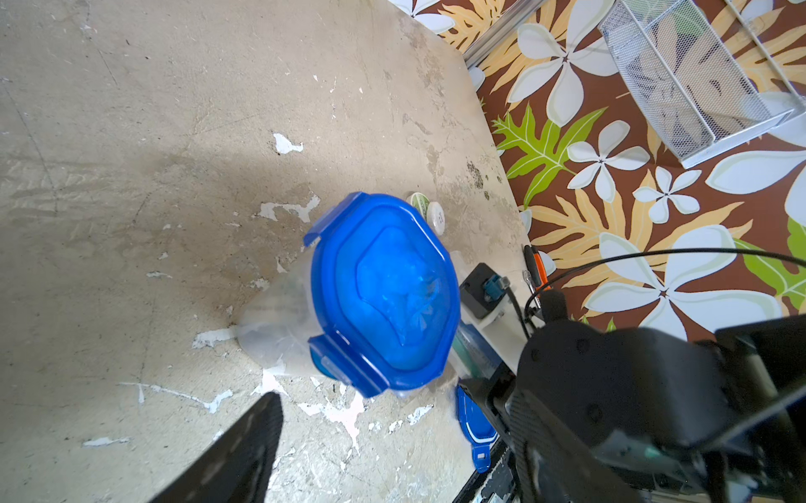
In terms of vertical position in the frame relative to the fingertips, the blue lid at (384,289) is further up.
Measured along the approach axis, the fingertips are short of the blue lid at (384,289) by 0.040 metres.
